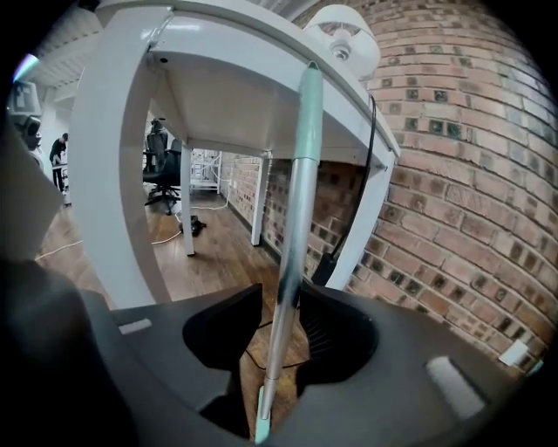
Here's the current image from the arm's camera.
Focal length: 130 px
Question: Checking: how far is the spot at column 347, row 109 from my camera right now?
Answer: 5.3 in

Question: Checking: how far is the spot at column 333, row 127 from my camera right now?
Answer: 6.2 in

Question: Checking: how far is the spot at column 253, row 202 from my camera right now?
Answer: 46.6 in

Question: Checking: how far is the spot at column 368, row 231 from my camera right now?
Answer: 13.5 in

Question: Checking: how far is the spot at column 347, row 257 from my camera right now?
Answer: 15.2 in

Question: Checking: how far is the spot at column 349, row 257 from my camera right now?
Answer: 15.0 in

